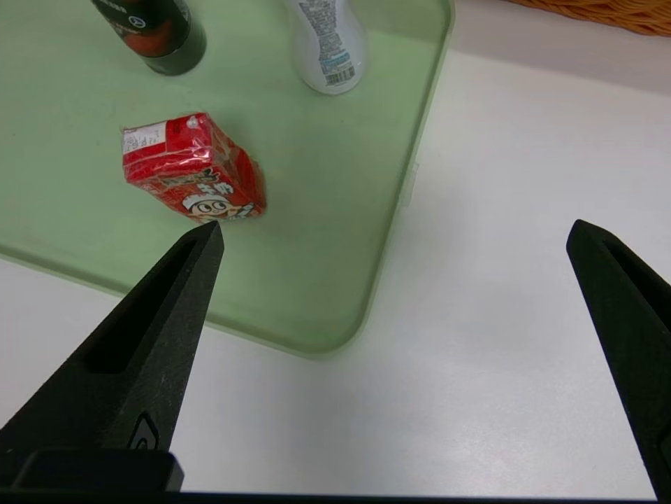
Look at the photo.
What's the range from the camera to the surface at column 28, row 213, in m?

0.335 metres

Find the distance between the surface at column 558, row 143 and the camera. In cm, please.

29.0 centimetres

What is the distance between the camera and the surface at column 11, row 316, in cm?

32.6 centimetres

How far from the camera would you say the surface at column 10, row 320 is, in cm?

32.5 centimetres

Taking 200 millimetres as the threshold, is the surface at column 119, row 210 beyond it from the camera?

yes

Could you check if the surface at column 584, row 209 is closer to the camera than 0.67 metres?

yes

